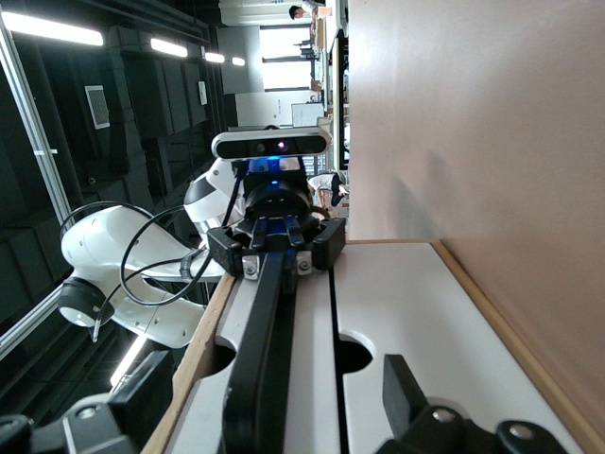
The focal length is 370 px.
Where along the depth axis is point (x=220, y=148), counting from the camera?
32.9 cm.
please estimate depth for point (x=170, y=383)
14.7 cm.
depth from camera for point (x=333, y=389)
18.8 cm.
I want to know how far point (x=15, y=427) is from the camera.
9.8 cm.
How far back from the lens is point (x=571, y=149)?
17.5 cm.
I need to know which is nearer the camera, point (x=178, y=387) or point (x=385, y=429).
Point (x=385, y=429).
Let me check the distance from point (x=170, y=383) to point (x=571, y=149).
21.1 cm.
